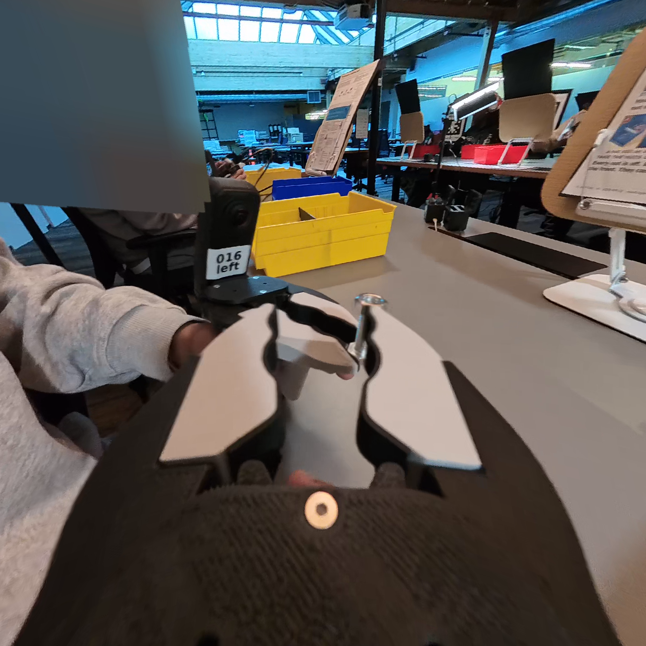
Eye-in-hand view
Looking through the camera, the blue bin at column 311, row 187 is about 0.954m away.
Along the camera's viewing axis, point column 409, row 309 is 0.417m out.
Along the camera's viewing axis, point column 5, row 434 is 0.194m out.
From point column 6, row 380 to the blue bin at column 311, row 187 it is 0.933m.
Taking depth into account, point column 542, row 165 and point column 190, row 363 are 2.433m apart.
